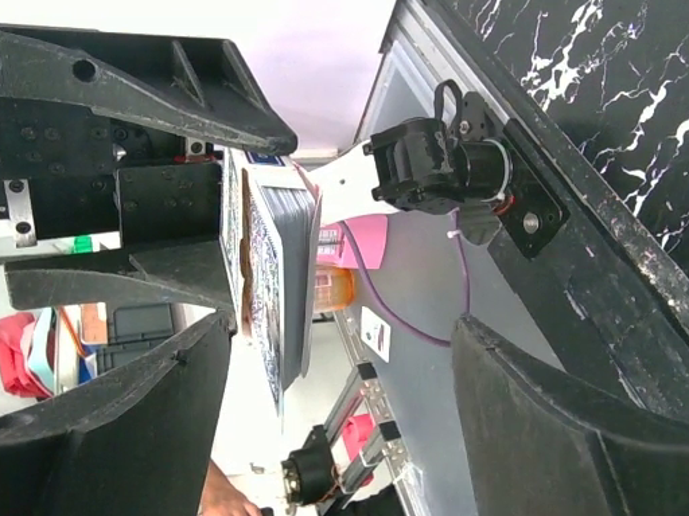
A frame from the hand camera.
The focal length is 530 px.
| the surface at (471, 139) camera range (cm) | 59.8 |
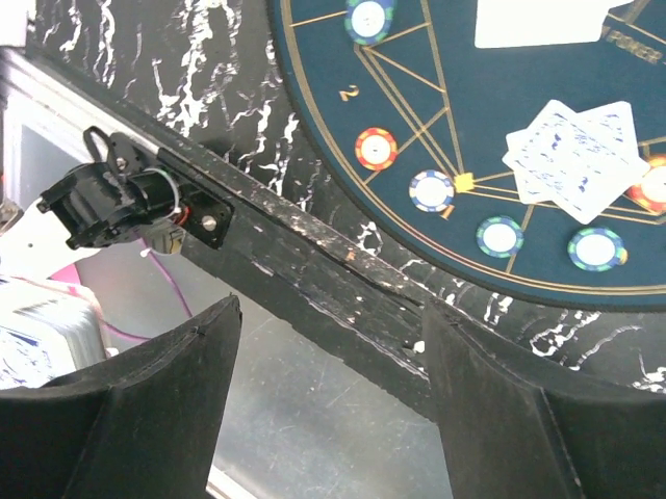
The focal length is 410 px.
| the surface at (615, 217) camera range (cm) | 35.1 |
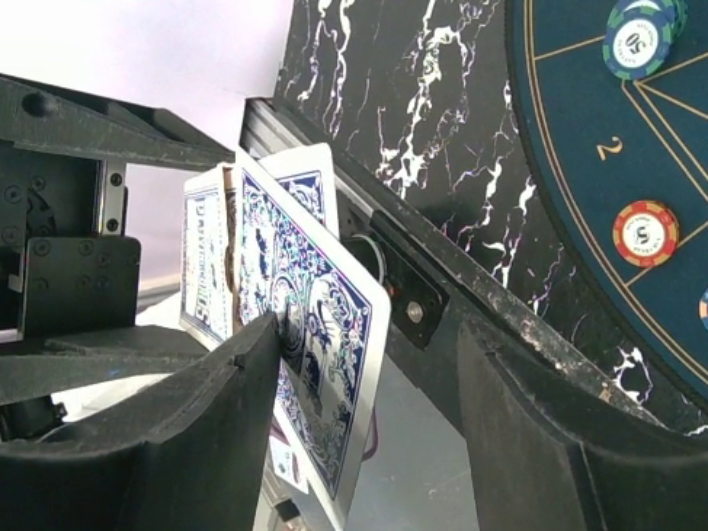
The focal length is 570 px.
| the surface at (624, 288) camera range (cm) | 36.9 |
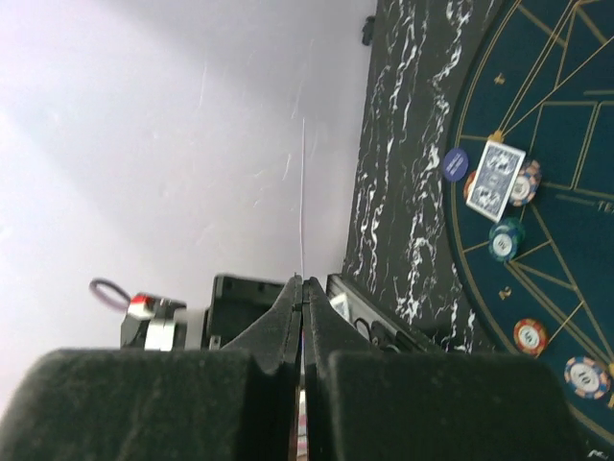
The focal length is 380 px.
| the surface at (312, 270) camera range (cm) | 93.5 |
